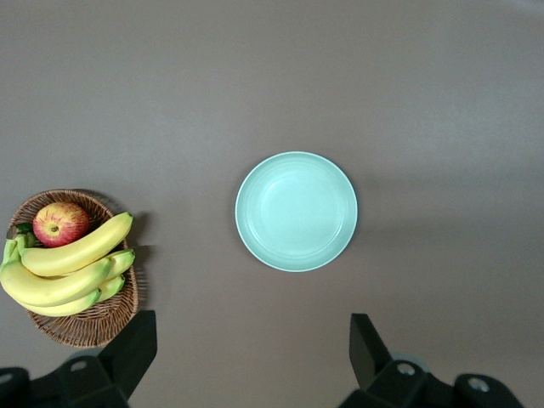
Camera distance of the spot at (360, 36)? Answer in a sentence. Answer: From the lens, the spot at (360, 36) is about 521 millimeters away.
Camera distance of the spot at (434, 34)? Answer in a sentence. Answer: From the lens, the spot at (434, 34) is about 518 millimeters away.
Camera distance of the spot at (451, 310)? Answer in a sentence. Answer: From the lens, the spot at (451, 310) is about 579 millimeters away.
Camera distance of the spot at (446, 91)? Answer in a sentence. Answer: From the lens, the spot at (446, 91) is about 529 millimeters away.
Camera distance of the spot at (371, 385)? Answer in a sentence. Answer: From the lens, the spot at (371, 385) is about 94 millimeters away.
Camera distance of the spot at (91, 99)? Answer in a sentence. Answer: From the lens, the spot at (91, 99) is about 541 millimeters away.
